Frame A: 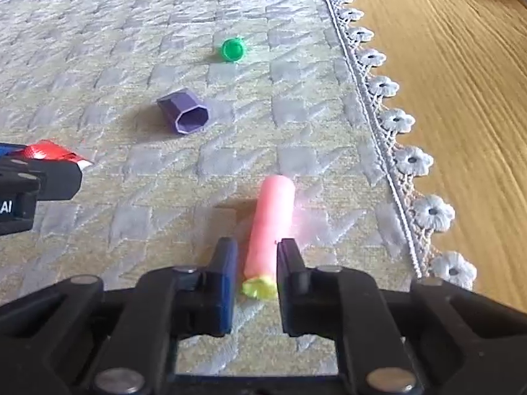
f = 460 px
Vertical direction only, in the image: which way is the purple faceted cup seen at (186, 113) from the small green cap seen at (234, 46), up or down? down
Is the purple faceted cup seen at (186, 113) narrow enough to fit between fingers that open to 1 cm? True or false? false
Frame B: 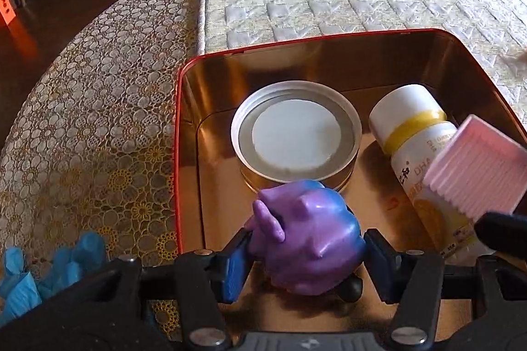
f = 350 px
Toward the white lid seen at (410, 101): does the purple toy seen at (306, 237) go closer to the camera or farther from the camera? farther
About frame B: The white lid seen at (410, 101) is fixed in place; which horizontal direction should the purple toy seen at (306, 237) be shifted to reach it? right
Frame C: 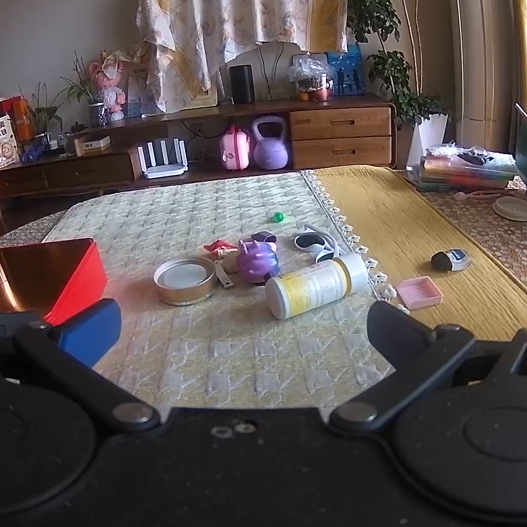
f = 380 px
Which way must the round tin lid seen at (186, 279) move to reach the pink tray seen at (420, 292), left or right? right
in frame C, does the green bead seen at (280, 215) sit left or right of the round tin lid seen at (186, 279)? right
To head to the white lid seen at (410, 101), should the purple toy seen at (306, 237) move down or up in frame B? up
